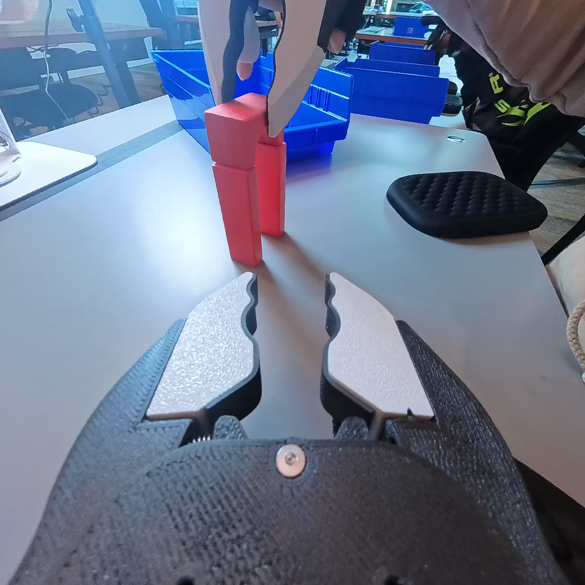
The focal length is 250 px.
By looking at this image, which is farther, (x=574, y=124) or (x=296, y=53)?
(x=574, y=124)

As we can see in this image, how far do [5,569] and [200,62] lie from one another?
2.149ft

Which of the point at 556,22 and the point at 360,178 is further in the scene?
the point at 360,178

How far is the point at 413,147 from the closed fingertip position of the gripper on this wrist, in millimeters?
478

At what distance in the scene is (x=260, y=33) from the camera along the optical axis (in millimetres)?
2691

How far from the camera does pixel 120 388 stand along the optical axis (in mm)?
68

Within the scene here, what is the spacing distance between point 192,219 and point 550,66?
38.9 cm

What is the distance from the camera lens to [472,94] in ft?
2.412

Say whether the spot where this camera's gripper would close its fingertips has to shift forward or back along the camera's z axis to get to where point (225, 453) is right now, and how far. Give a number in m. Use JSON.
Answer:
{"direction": "back", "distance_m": 0.094}

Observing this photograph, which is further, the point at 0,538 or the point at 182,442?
the point at 0,538

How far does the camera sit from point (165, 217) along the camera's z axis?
0.936 ft

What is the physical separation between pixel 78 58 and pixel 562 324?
7.826ft

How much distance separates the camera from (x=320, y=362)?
0.178m

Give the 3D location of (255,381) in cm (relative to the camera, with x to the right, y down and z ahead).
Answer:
(-1.1, 2.7, 7.3)

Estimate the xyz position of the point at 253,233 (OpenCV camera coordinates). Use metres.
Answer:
(-0.033, -0.050, 0.209)

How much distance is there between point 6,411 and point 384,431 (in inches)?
8.55

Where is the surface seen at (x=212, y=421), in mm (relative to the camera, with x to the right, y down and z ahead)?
(-21, 34, 64)

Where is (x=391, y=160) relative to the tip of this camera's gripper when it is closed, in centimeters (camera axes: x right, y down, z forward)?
(16.9, -21.7, 27.6)

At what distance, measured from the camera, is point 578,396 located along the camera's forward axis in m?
0.170

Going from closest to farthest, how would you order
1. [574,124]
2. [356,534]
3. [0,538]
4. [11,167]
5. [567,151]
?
[356,534]
[0,538]
[11,167]
[574,124]
[567,151]

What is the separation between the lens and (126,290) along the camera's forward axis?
0.696 ft

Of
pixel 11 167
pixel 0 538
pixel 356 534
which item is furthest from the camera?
pixel 11 167

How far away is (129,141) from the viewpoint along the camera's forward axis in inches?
16.59

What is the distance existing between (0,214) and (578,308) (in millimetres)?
546

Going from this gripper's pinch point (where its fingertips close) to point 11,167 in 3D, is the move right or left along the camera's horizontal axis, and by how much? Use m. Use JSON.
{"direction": "left", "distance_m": 0.375}

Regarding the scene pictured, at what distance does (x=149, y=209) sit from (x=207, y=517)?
326mm

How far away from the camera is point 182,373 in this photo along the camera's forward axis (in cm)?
7.2
